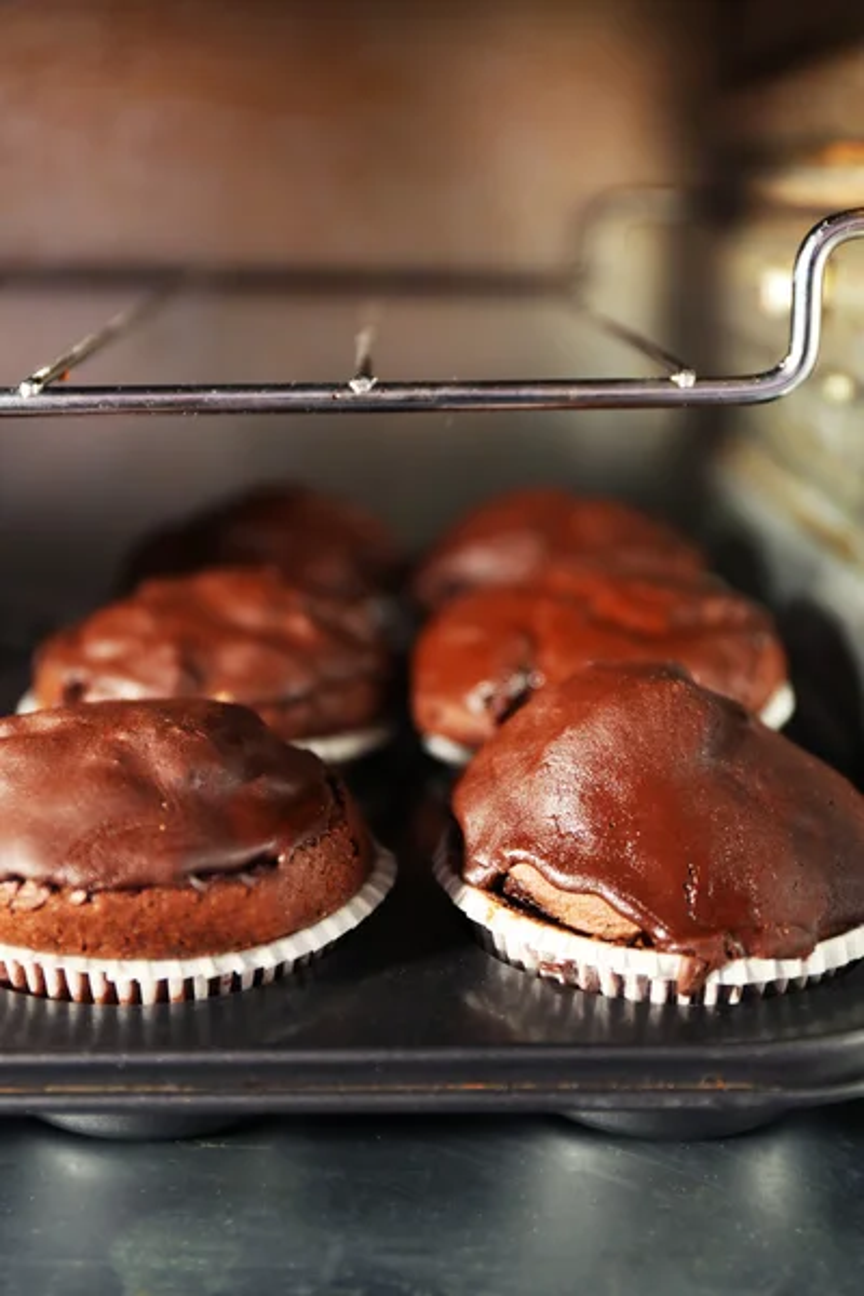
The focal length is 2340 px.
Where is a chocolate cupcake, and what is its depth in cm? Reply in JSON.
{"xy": [582, 633], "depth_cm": 49.0}
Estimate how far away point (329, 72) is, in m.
0.603
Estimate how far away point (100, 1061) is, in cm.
38.0
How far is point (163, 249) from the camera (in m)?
0.612
